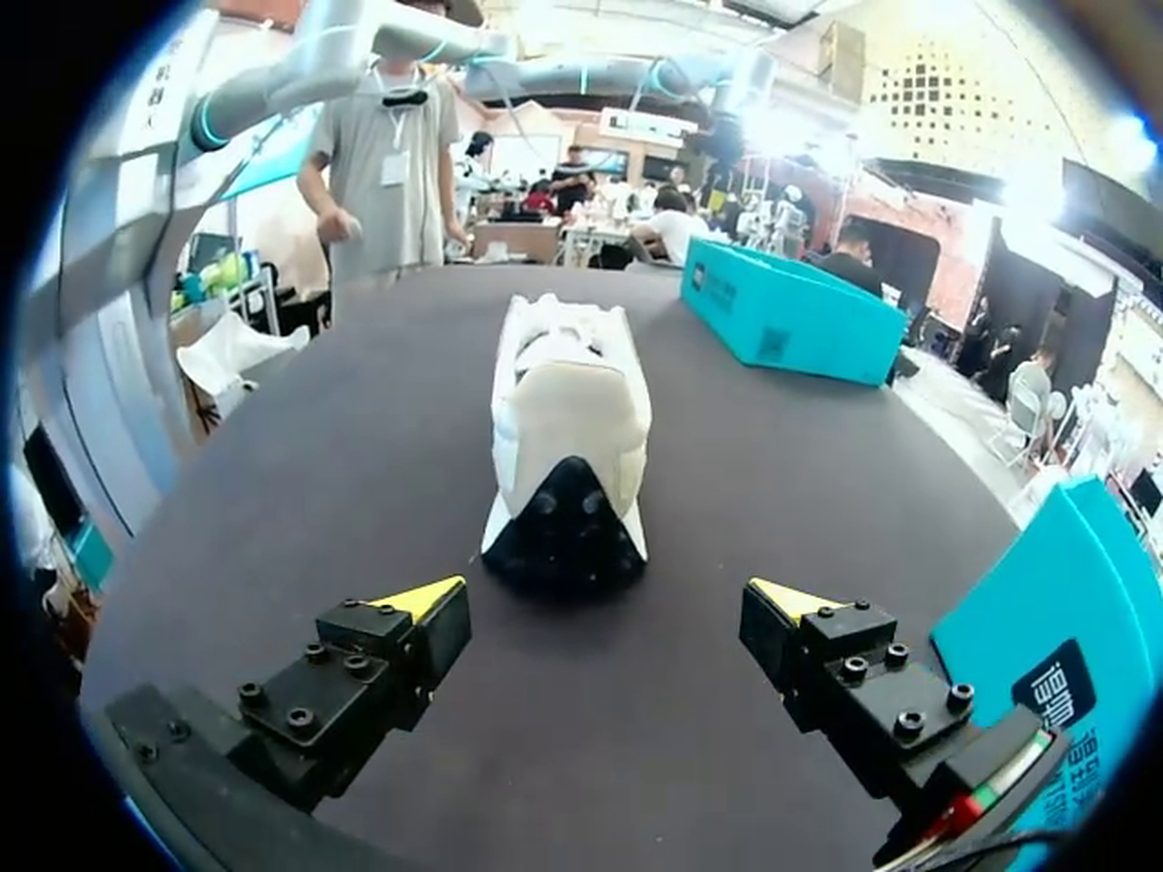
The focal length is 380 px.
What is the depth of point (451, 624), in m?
0.10
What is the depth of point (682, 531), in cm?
24.4
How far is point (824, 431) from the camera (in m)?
0.38
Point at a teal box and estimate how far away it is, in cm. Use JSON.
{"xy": [782, 313], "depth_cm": 45.4}
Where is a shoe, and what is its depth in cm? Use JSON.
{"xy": [571, 400], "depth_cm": 15.9}
